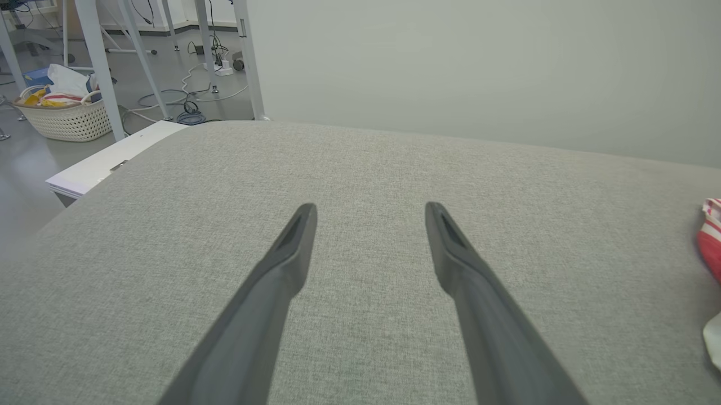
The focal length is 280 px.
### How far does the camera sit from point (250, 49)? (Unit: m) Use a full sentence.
From where the picture was taken, point (250, 49) is about 0.584m away.

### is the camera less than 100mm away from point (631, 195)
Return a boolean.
False

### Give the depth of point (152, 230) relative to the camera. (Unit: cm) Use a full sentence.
The range from the camera to point (152, 230) is 23.1cm.

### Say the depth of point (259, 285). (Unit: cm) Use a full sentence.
Point (259, 285) appears at a camera distance of 6.9cm.

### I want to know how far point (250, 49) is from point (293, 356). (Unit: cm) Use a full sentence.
Point (250, 49) and point (293, 356) sit about 61.7cm from each other.

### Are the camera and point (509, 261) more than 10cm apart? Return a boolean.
True

